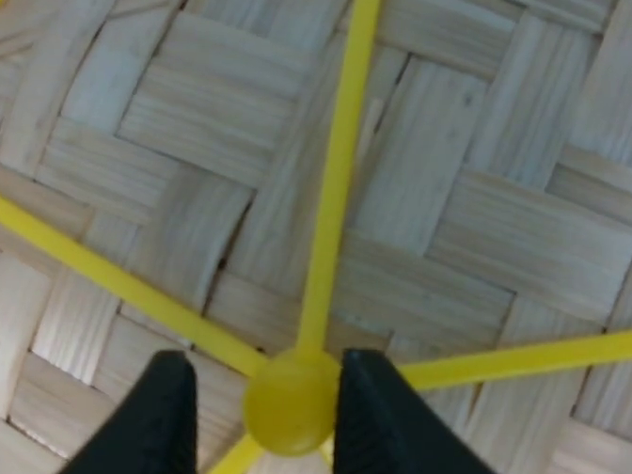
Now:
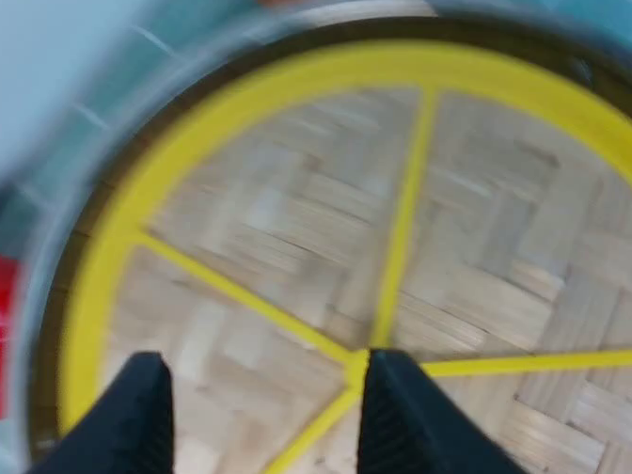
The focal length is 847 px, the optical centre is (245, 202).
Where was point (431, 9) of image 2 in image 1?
out of view
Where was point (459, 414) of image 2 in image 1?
on the gripper
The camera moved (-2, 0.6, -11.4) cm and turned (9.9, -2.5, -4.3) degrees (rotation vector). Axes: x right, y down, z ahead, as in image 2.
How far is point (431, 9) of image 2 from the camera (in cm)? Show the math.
Match in image 1: out of view, so can't triangulate
Depth ≈ 26.5 cm
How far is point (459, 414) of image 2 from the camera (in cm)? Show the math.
Match in image 1: it moves with the camera, so can't triangulate
Depth ≈ 9.7 cm
